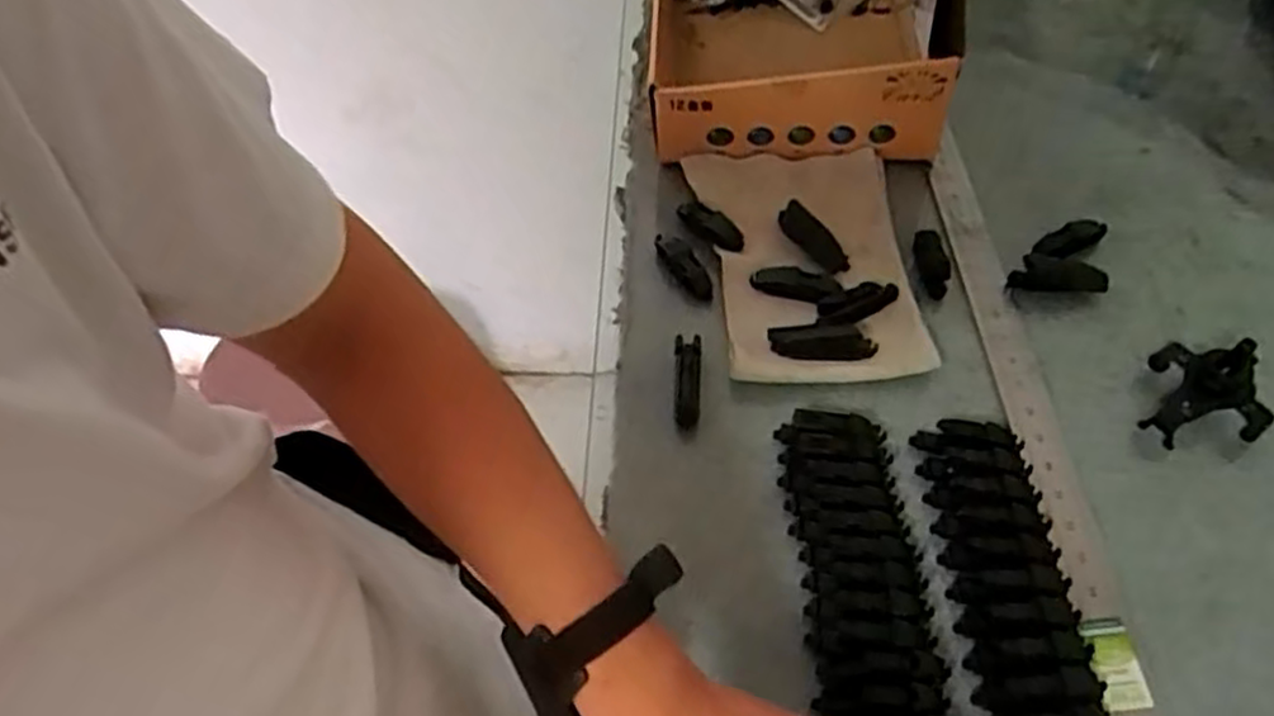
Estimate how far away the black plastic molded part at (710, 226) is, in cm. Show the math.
Edge pixels: (677, 208), (744, 244)
Actual size ~ 6.9 cm
Size in pixels = sqrt((744 - 677)**2 + (244 - 208)**2) = 76 px
Focal length ~ 860 px
Depth = focal length * actual size / size in pixels = 860 * 6.9 / 76 = 78.1 cm
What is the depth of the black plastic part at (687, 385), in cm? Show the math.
Edge pixels: (689, 340), (688, 437)
Actual size ~ 7.6 cm
Size in pixels = sqrt((689 - 688)**2 + (437 - 340)**2) = 97 px
Depth = focal length * actual size / size in pixels = 860 * 7.6 / 97 = 67.4 cm
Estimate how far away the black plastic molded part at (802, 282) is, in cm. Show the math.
Edge pixels: (750, 275), (844, 293)
Actual size ~ 8.2 cm
Size in pixels = sqrt((844 - 750)**2 + (293 - 275)**2) = 96 px
Depth = focal length * actual size / size in pixels = 860 * 8.2 / 96 = 73.5 cm
